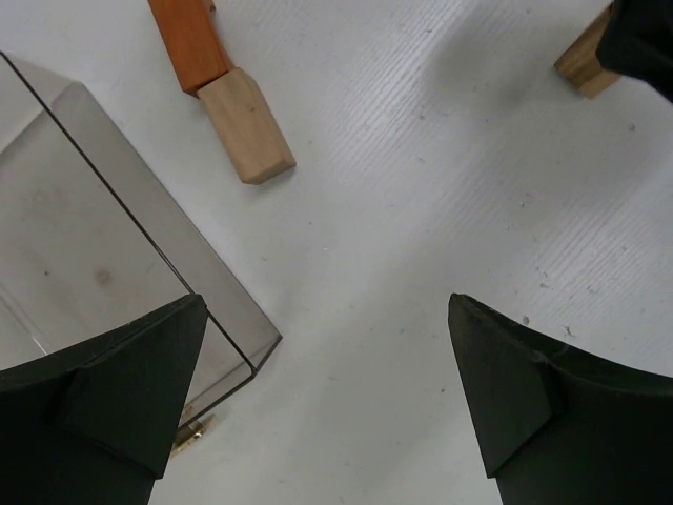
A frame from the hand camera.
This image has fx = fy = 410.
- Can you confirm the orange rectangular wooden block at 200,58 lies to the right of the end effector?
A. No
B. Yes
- A
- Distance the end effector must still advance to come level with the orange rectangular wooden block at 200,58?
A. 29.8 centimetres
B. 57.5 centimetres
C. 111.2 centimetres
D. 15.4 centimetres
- D
